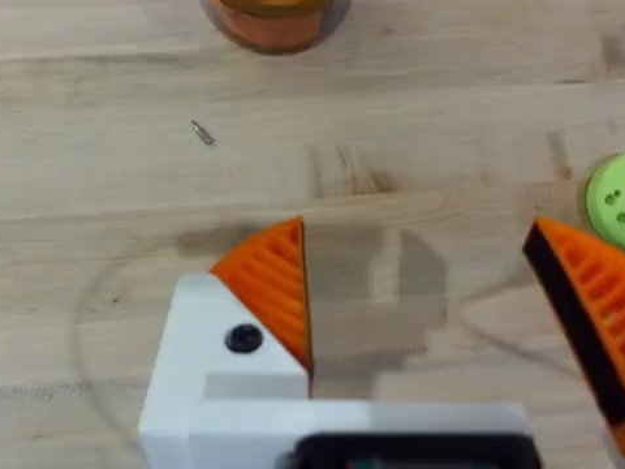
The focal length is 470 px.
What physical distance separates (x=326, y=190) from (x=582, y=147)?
0.700 ft

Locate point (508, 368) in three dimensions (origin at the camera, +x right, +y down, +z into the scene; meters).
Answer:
(0.151, 0.103, 0.369)

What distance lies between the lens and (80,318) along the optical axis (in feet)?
1.136

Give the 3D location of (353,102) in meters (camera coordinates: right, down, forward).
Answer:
(0.032, -0.102, 0.370)

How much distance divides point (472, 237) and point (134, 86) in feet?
0.928

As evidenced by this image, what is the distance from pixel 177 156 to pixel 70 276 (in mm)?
119

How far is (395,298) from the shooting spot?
0.363 m

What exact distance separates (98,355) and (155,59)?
0.746 ft

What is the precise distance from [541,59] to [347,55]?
155mm

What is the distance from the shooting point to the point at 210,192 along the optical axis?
359 millimetres

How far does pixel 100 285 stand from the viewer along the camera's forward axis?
0.348m

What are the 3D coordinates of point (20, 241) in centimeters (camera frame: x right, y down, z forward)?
(-21.6, 0.5, 34.5)

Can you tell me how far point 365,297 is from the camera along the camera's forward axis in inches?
14.22

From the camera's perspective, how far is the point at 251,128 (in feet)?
1.191

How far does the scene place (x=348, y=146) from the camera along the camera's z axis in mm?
370

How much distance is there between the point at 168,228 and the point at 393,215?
0.560ft

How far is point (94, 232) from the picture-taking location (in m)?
0.349

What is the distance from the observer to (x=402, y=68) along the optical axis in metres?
0.380
